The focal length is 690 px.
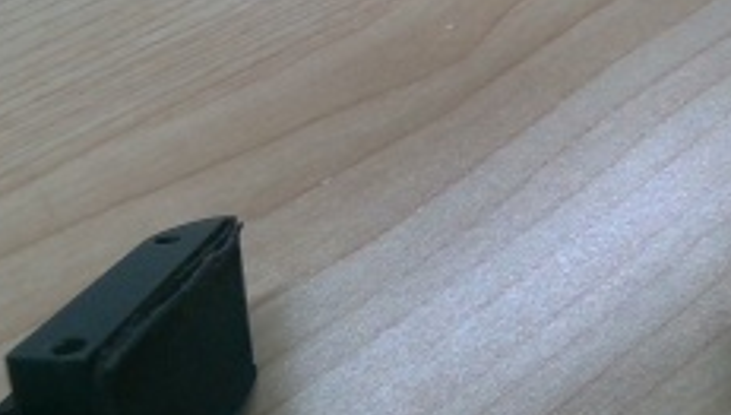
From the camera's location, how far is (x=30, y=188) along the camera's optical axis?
125 mm

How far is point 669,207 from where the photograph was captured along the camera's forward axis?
0.358 ft

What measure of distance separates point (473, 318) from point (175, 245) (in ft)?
0.148

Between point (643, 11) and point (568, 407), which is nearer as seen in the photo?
point (568, 407)

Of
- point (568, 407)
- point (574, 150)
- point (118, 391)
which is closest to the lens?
point (118, 391)

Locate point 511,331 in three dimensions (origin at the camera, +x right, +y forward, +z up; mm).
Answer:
(22, 102, -19)

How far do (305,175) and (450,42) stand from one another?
0.124 feet

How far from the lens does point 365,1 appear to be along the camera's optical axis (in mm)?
138

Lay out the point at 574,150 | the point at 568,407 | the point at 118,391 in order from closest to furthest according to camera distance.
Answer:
the point at 118,391 → the point at 568,407 → the point at 574,150

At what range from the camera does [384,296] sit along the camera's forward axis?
4.24 inches

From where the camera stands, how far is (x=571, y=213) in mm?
111

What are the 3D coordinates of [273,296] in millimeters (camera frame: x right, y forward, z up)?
(-14, 110, -14)

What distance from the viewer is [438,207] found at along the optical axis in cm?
11.4

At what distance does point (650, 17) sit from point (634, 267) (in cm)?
5.3

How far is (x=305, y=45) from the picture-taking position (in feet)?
0.439

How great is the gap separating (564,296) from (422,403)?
2.8 cm

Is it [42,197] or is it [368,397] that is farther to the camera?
[42,197]

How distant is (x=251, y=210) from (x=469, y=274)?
0.038 meters

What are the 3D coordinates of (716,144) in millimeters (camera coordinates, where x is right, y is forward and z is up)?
(61, 114, 11)

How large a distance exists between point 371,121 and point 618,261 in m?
0.049

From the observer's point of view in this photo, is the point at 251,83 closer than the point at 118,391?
No

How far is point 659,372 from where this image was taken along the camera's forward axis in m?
0.096

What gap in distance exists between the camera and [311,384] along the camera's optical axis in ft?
0.336
